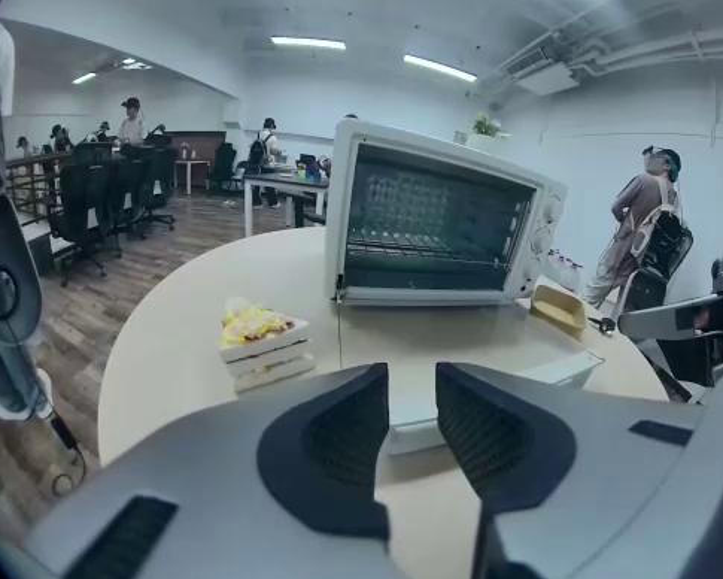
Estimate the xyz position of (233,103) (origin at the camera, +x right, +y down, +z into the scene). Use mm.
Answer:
(-2752, -3504, 3417)

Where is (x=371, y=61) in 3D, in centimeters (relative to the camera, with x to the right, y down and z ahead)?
(-2.0, -417.0, 296.1)

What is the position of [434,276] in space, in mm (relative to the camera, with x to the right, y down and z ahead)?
(140, -23, 418)

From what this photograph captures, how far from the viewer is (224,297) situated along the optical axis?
353 mm

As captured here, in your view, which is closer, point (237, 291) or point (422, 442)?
point (422, 442)

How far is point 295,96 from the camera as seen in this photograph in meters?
3.400

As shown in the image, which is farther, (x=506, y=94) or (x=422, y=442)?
(x=506, y=94)

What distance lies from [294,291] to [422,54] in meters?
4.527

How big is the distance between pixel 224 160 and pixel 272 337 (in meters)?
5.299

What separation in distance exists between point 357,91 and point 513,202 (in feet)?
15.371

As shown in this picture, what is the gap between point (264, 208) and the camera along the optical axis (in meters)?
3.864

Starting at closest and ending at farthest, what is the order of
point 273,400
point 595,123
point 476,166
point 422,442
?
point 273,400 → point 422,442 → point 476,166 → point 595,123

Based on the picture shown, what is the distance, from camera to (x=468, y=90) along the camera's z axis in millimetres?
3077

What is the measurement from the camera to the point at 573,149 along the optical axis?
5.849 feet

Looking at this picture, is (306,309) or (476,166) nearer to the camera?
(476,166)

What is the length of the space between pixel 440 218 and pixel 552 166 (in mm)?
3370

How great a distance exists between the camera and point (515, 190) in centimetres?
31.9

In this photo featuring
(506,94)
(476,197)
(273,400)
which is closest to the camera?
(273,400)

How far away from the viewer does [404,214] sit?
0.536m

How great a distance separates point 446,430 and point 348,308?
0.275 m

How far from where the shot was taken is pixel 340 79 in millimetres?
3234

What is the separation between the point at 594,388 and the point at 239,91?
18.680 ft

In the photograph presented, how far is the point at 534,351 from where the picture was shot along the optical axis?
0.936ft
